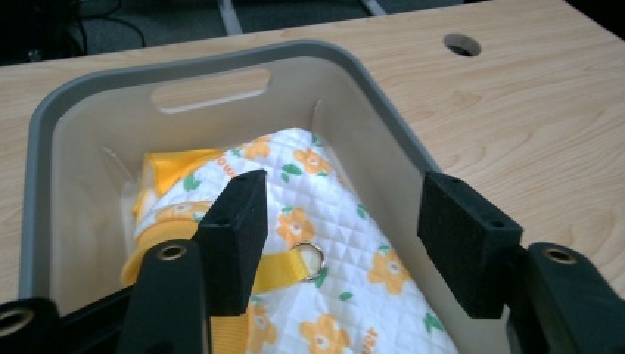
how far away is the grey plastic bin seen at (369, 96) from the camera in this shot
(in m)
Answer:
0.213m
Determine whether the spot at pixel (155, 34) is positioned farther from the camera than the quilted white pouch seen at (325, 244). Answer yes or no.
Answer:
yes
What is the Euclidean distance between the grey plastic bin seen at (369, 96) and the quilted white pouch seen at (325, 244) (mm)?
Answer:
102mm
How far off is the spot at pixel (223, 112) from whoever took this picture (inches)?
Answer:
9.5in
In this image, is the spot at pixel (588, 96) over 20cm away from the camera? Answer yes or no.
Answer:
yes
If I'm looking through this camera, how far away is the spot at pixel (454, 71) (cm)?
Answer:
37.4cm
